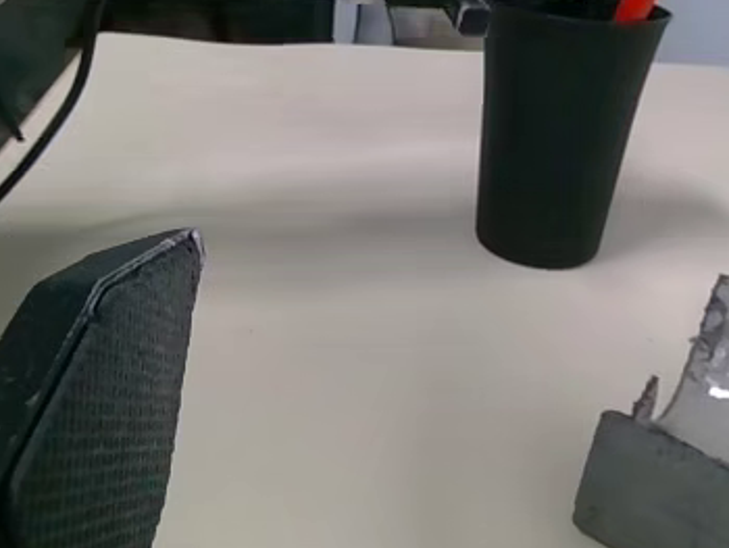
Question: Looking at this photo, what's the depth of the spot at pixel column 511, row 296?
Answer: Maybe 13.7 inches.

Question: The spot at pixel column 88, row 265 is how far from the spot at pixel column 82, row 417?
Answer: It comes to 0.7 inches.

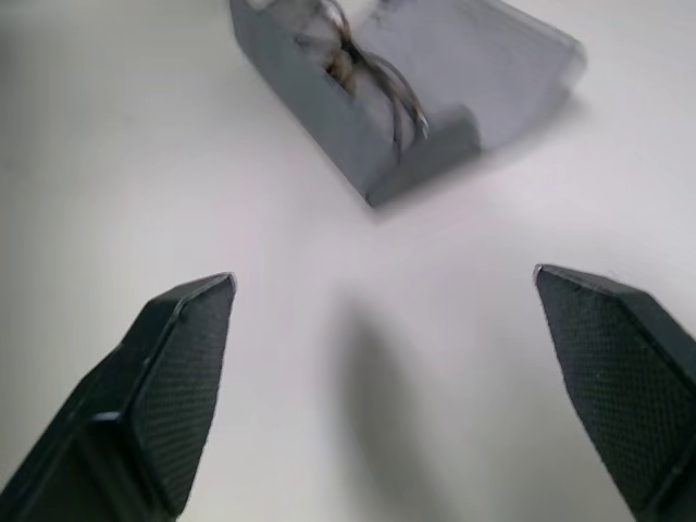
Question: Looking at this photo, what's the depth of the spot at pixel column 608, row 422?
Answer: Maybe 2.9 inches.

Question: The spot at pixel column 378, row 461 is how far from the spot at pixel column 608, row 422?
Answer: It comes to 3.0 inches.

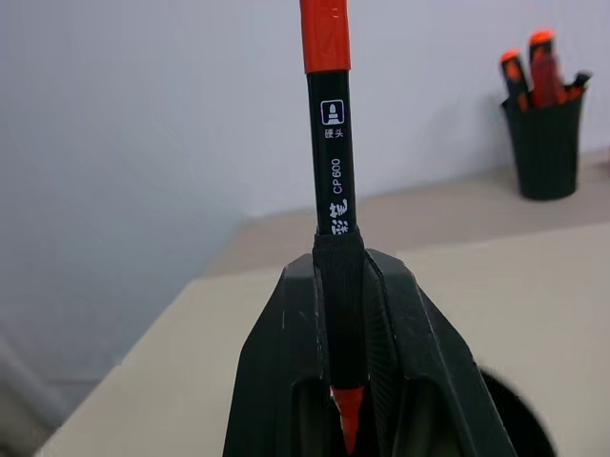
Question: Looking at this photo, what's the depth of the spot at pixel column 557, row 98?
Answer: Maybe 15.6 inches.

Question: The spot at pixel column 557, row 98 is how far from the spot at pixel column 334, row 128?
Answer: It comes to 16.5 inches.

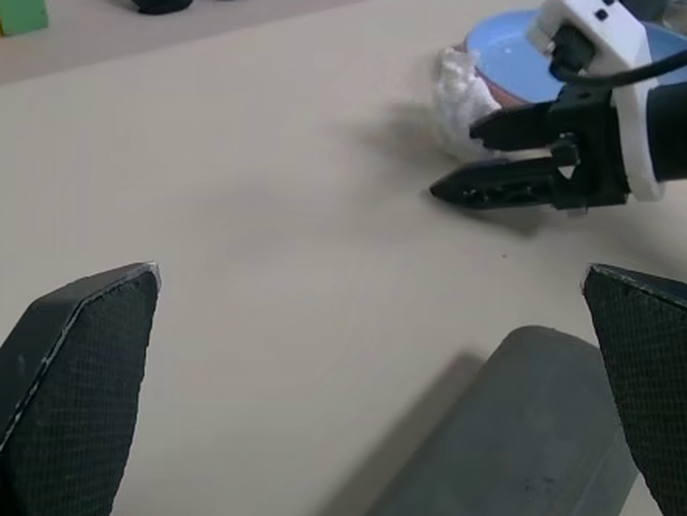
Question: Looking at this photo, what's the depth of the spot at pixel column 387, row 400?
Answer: Maybe 9.7 inches.

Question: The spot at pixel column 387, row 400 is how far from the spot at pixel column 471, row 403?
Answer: It comes to 1.6 inches.

